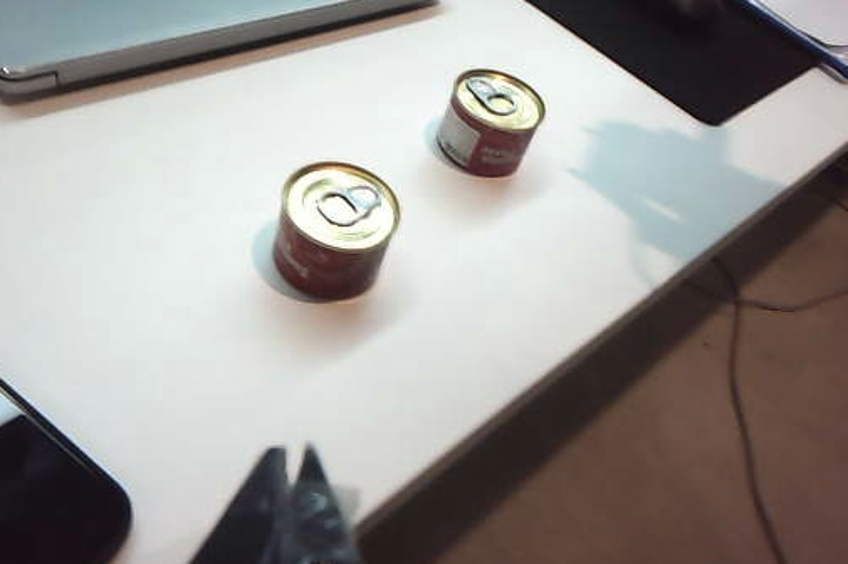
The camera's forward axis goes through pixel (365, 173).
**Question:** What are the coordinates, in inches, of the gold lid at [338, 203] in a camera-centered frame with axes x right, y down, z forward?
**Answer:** -0.5, 0.5, 13.4

